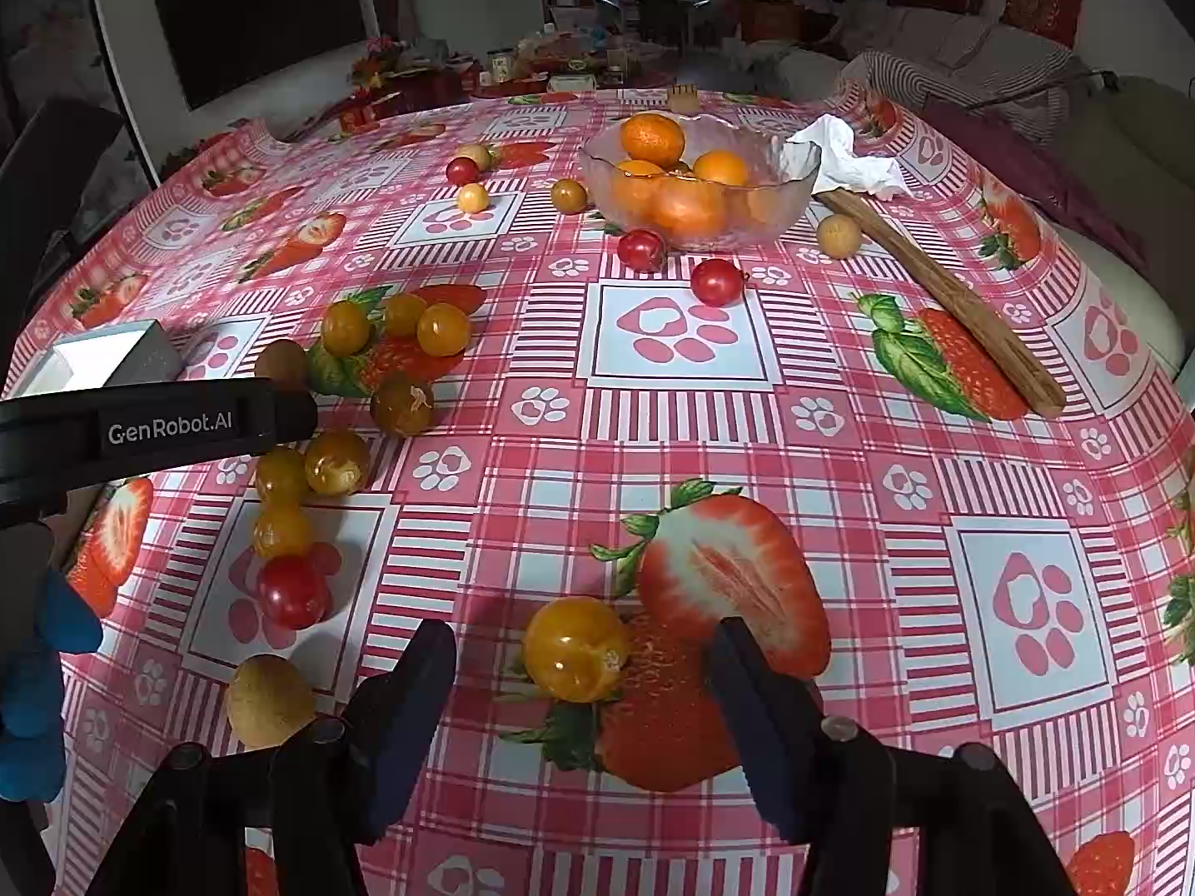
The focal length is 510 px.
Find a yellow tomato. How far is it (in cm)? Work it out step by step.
Pixel: (577, 649)
Edges: (558, 701), (592, 598)
Apparent span = sqrt((592 - 558)**2 + (701 - 598)**2) = 108 px
Actual span ~ 2.5 cm
Distance = focal length * actual span / apparent span = 510 * 2.5 / 108 = 11.8 cm
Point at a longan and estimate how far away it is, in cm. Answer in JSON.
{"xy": [271, 702], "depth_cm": 10.2}
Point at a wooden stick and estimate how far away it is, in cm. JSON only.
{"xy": [948, 297], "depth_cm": 19.4}
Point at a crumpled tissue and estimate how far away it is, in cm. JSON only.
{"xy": [843, 156], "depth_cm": 24.7}
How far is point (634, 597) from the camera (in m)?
0.13
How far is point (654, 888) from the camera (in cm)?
9.1
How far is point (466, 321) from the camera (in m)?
0.19
